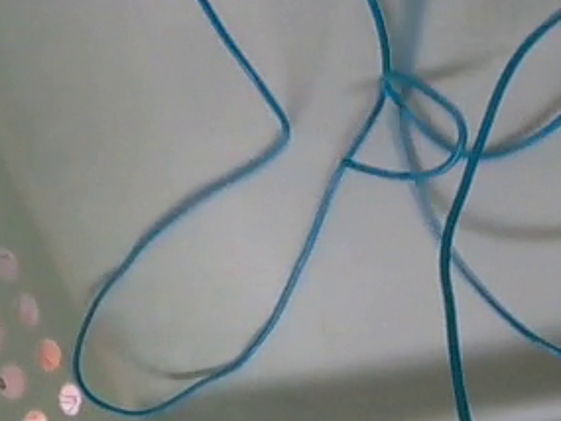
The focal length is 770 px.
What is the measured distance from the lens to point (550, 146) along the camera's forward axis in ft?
0.563

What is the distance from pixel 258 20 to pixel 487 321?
9.3 centimetres

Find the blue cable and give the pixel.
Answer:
(404,117)

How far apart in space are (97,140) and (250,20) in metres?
0.059

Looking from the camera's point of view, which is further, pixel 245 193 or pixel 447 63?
pixel 245 193

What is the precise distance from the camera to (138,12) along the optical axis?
20.0 cm

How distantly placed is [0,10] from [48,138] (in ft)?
0.124

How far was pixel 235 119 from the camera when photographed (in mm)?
199

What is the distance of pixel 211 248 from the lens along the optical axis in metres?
0.214

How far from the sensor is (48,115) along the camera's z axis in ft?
0.722

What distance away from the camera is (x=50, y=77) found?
216 mm

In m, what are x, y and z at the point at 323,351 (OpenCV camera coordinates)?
(0.012, 0.039, 0.211)

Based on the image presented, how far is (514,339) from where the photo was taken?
0.621ft

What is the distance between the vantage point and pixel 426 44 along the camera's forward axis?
17.5 cm

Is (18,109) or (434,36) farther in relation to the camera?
(18,109)

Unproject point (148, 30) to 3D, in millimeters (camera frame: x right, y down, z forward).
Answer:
(-34, -47, 200)

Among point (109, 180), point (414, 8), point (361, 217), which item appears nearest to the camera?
point (414, 8)

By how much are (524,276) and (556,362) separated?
24mm
